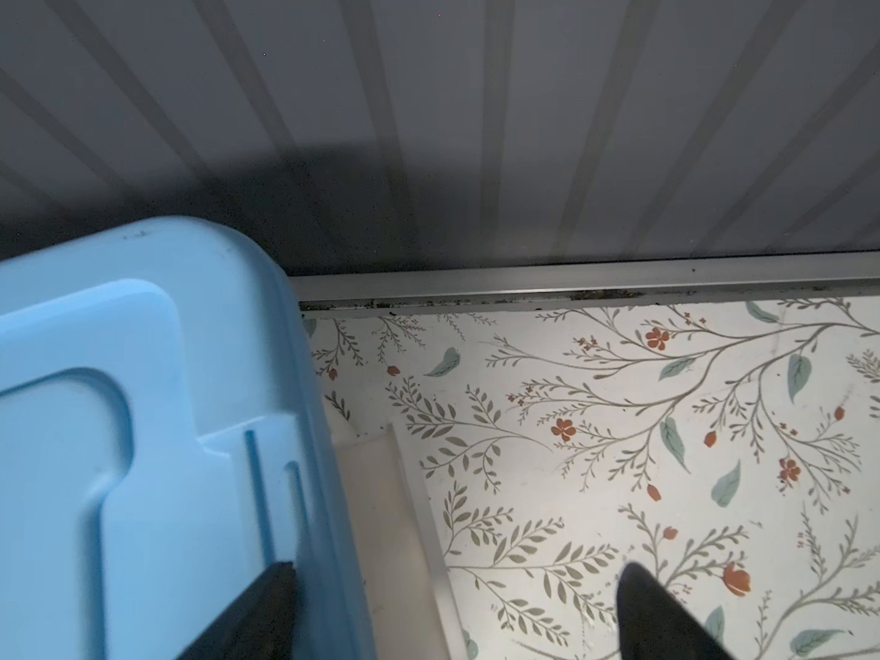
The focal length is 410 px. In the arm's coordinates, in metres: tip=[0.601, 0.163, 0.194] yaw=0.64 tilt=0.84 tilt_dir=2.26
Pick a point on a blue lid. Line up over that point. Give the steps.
Blue lid: at (111, 462)
Where the gripper would land: (468, 546)
Gap right in the picture: about -0.087 m
Gap up in the picture: about 0.026 m
Picture right, in the arm's axes = (cos(yaw), sin(yaw)) = (cos(0.64), sin(0.64)) = (0.802, 0.597)
Picture up, in the arm's axes = (-sin(yaw), cos(yaw)) = (-0.597, 0.802)
Move = gap right * picture right + gap up * picture up = -0.087 * (0.802, 0.597) + 0.026 * (-0.597, 0.802) = (-0.085, -0.031) m
Goal = tip + move = (0.601, 0.163) + (-0.085, -0.031) = (0.516, 0.132) m
Length of the move = sqrt((-0.085)^2 + (-0.031)^2) = 0.090 m
Already lined up (within 0.02 m)? 0.090 >= 0.02, so no
